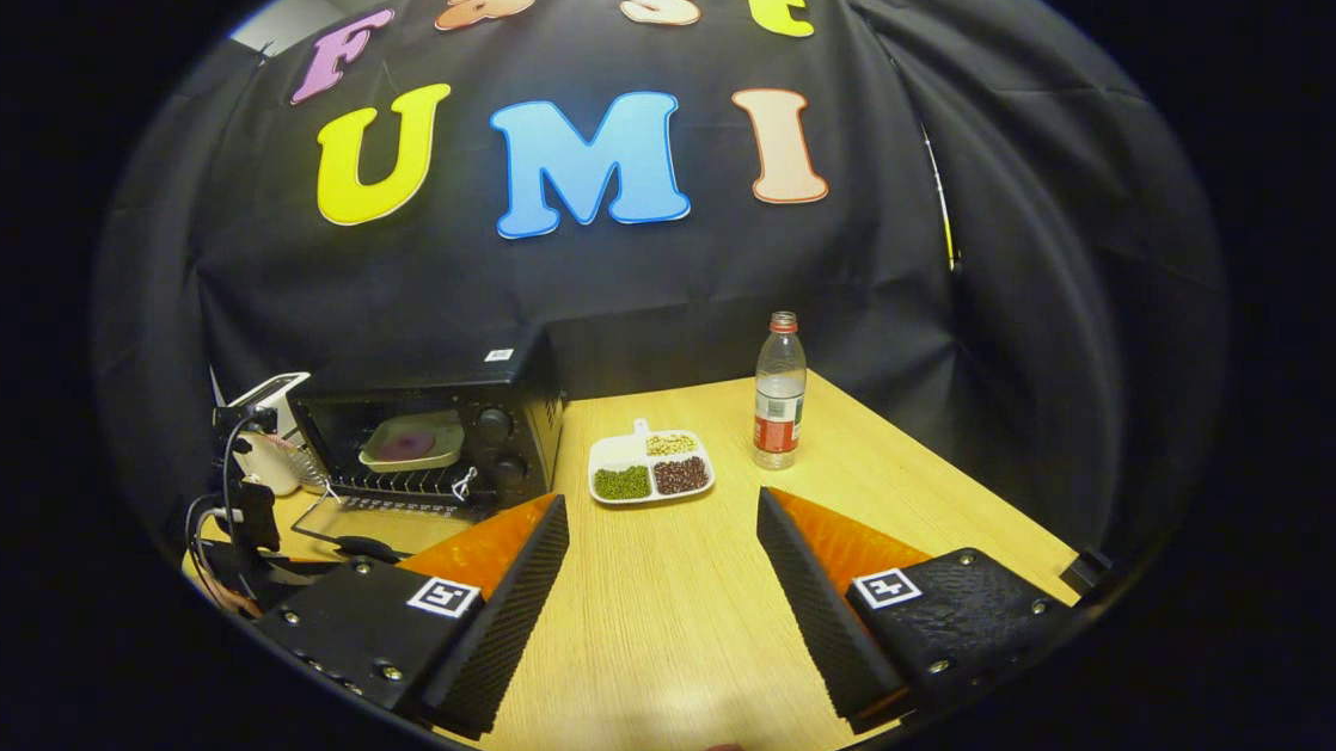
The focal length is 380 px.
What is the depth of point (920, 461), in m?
0.408
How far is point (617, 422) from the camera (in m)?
0.620
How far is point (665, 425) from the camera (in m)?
0.594
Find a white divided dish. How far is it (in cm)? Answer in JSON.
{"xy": [617, 453], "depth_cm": 49.9}
